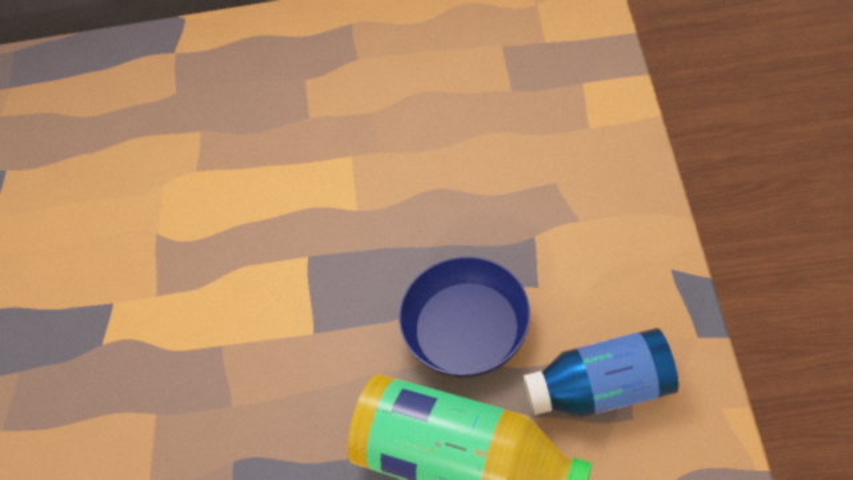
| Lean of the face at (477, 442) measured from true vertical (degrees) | 84 |
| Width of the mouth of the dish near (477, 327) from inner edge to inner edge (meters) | 0.102 |
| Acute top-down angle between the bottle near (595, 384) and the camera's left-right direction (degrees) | 12 |
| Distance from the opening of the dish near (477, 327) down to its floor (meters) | 0.025 |
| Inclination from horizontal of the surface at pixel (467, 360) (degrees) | 0 |
